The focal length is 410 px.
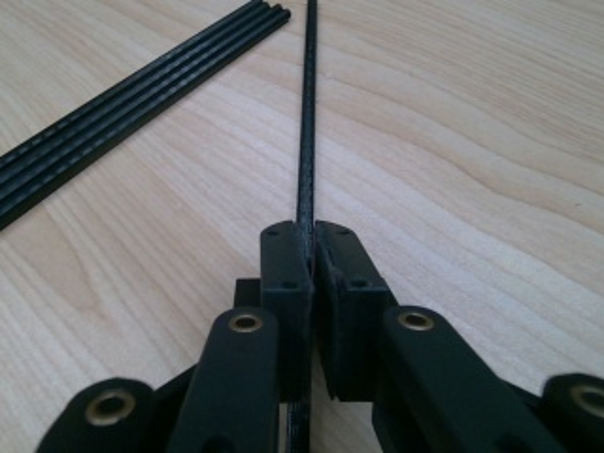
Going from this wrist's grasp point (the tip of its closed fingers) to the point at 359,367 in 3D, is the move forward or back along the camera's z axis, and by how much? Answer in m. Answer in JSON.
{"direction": "back", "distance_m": 0.037}

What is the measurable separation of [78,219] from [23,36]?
100 millimetres

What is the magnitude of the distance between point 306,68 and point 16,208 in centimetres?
11.0

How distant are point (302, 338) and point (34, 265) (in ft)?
0.285

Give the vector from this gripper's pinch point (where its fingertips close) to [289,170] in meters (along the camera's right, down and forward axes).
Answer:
(-0.004, -0.024, 0.019)

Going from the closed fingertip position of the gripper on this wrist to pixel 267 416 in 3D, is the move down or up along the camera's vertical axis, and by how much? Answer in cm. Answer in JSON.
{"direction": "down", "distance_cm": 1.7}

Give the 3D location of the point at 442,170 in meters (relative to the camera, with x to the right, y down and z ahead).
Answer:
(0.044, -0.018, 0.134)

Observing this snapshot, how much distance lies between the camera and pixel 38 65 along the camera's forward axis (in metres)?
0.153

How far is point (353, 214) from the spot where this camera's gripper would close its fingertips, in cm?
2.2

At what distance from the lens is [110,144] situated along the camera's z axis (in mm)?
133

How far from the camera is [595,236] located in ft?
0.408

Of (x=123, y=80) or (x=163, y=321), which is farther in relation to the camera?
(x=123, y=80)

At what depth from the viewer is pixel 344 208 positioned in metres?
0.126

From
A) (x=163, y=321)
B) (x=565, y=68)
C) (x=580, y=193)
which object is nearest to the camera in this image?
(x=163, y=321)

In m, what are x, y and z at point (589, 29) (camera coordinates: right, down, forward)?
(0.114, -0.078, 0.171)

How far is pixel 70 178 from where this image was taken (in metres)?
0.127

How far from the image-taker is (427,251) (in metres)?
0.120

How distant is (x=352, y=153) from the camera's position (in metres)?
0.136

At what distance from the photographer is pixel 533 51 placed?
6.45 inches

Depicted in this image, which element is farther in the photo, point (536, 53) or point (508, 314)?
point (536, 53)

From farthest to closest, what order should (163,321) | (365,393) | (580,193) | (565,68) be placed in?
1. (565,68)
2. (580,193)
3. (163,321)
4. (365,393)

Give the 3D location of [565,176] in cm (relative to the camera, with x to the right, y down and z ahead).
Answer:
(8.2, -1.6, 13.5)

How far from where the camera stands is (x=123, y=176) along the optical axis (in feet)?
0.422

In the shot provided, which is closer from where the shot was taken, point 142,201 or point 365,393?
point 365,393

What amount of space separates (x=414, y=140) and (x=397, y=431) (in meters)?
0.098

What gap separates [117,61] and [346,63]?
0.292ft

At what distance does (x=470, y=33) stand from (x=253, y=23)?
0.285 feet
